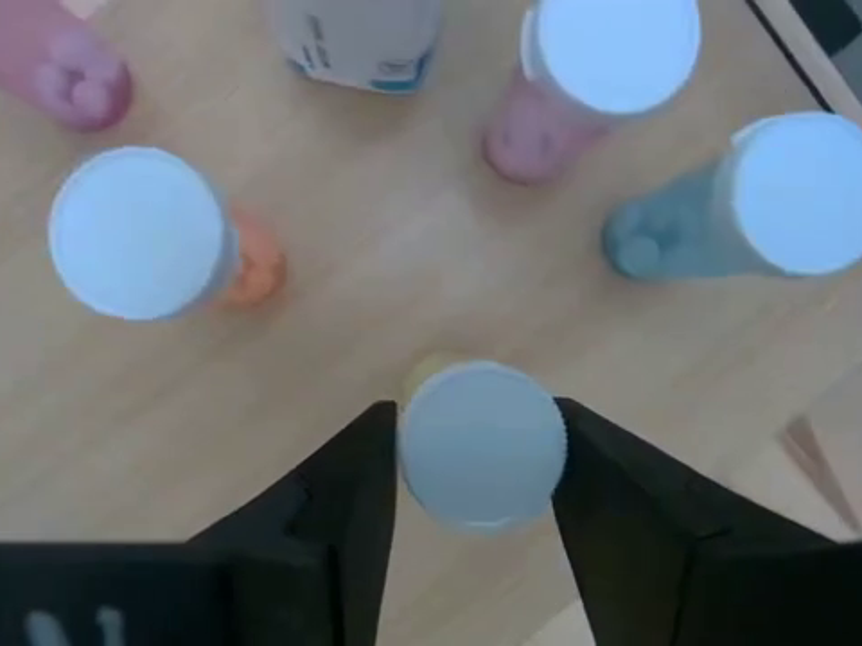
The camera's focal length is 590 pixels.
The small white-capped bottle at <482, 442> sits 90 millimeters from the camera.
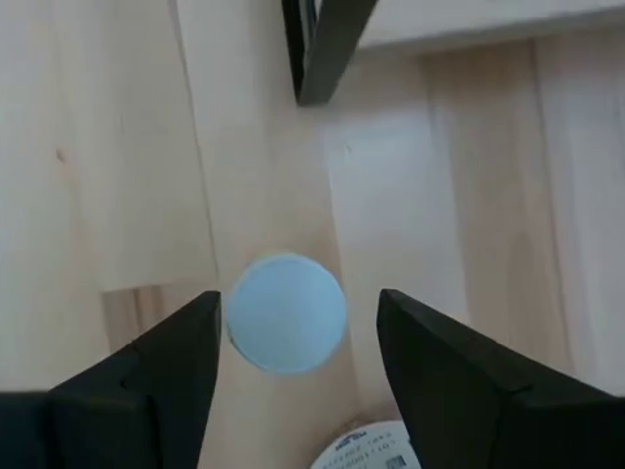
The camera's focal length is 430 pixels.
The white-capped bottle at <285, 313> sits 91 millimeters from the camera.
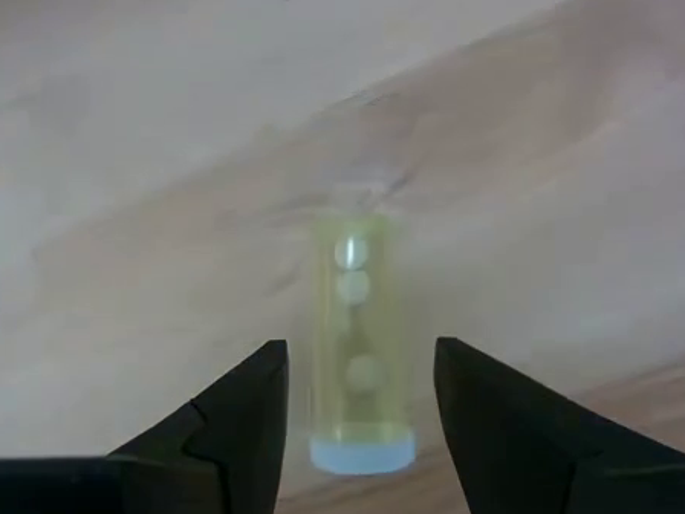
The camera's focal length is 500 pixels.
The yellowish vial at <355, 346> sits 139 millimeters from the camera.
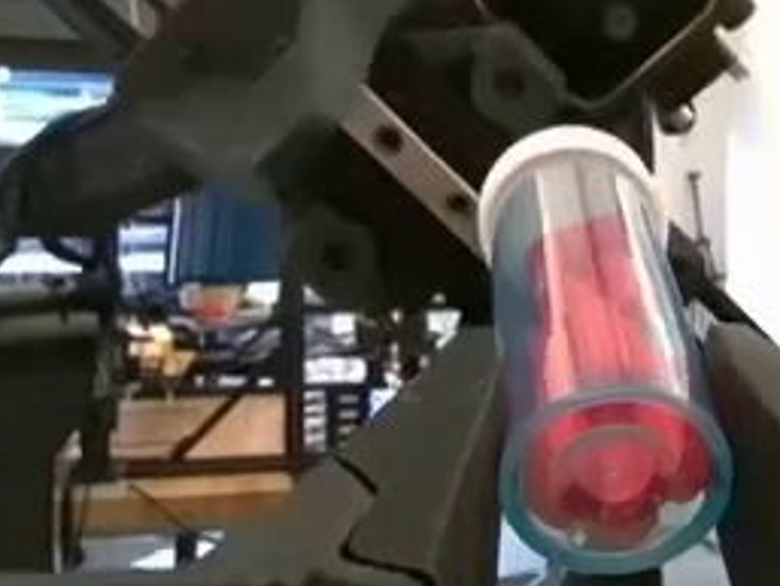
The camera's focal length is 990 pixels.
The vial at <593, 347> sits 96 millimeters from the camera.
